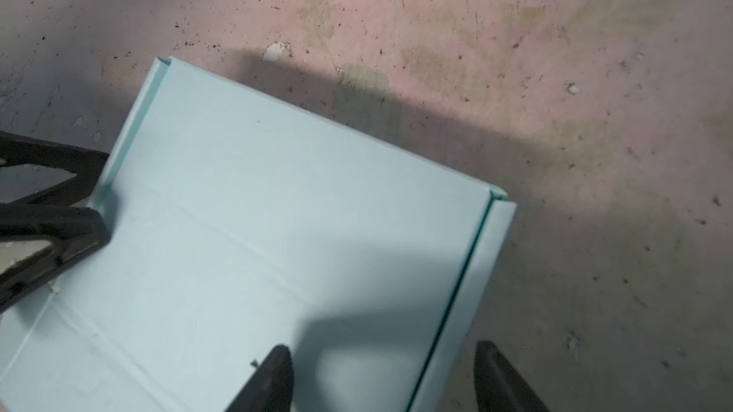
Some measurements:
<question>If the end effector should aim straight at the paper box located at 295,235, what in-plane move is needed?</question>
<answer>left: 1.0 inches, up: 0.9 inches</answer>
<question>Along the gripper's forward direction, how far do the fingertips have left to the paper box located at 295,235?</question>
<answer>1.0 inches</answer>
